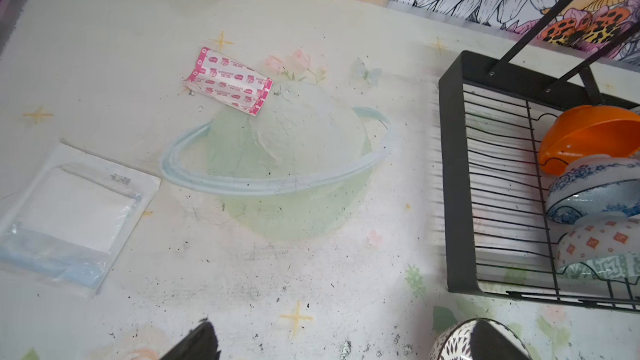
In terms of the image's left and right, which way does the pink plaster packet go to reach the white pouch? Return JSON.
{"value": "left"}
The blue-white geometric bowl at (602, 183) to the right of the gripper? Return JSON.
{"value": true}
Using the wrist camera's axes, express the position of the dish rack at (502, 103) relative to the blue-white geometric bowl at (602, 183) as left/right, up/down and forward/back distances. Give it in millimeters. Positive means left and down and forward. Return JSON.
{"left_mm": 39, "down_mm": -120, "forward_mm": 119}
If the gripper moves 270 millimeters forward, will its fingertips overshoot the white pouch? Return JSON.
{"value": true}
